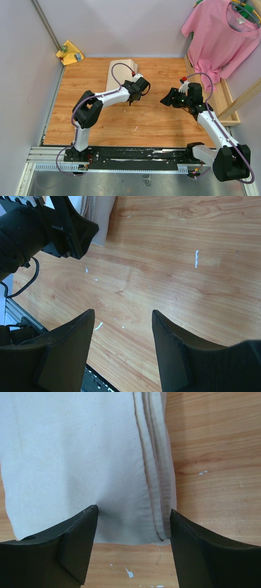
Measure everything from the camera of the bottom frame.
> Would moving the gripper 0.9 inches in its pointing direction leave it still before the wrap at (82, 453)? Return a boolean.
True
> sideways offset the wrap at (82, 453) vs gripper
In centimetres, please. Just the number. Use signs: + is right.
-4.9
